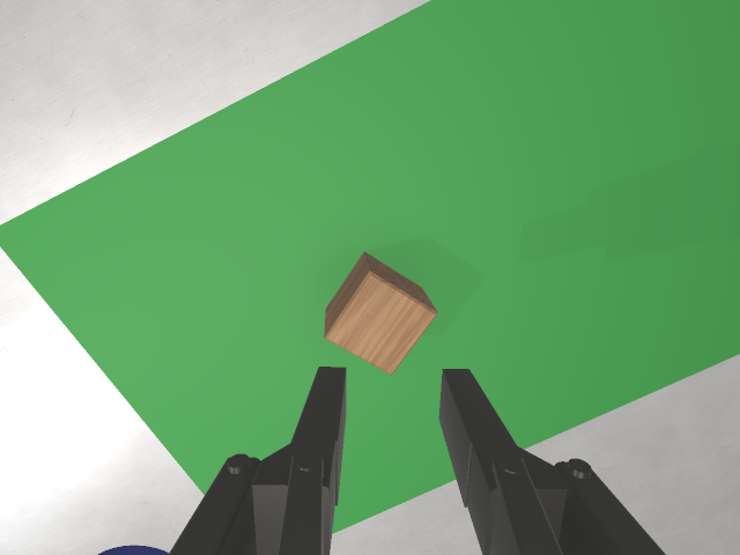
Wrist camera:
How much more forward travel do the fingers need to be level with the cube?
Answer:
Close to 8 centimeters.
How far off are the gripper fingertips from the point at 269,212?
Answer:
approx 15 centimeters
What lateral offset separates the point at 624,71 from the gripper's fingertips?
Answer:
14 centimeters right to line up with the point at 624,71.
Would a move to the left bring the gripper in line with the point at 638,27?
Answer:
No.
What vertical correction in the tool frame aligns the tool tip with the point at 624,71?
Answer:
Offset is 13 centimeters up.
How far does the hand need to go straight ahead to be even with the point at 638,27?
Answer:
13 centimeters along the approach axis.
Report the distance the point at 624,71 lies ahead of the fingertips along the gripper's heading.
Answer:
Something like 13 centimeters.
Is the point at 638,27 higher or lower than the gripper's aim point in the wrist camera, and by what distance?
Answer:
Estimate: 16 centimeters up.
